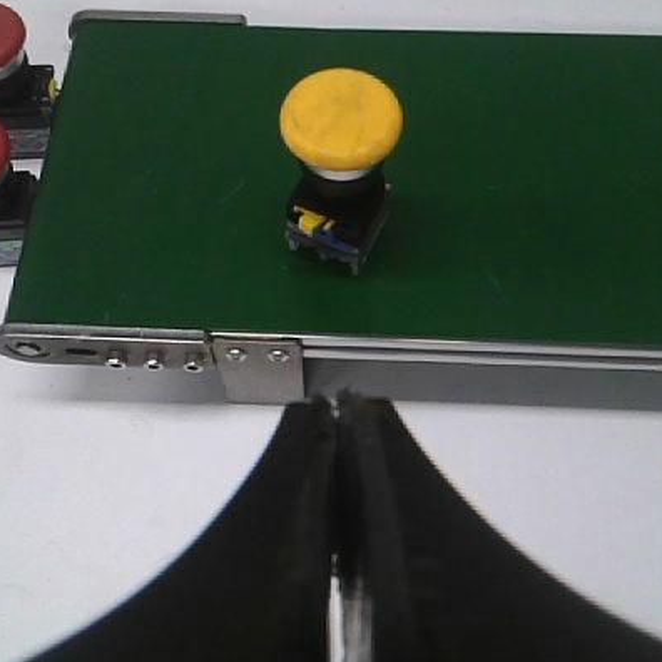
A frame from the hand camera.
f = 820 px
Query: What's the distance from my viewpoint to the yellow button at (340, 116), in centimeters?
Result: 25.9 cm
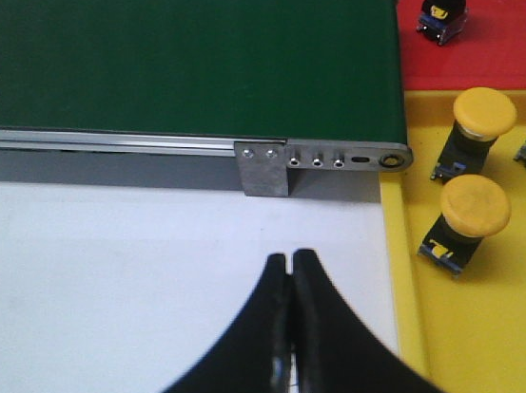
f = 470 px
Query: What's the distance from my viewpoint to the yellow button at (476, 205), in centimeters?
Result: 26.1 cm
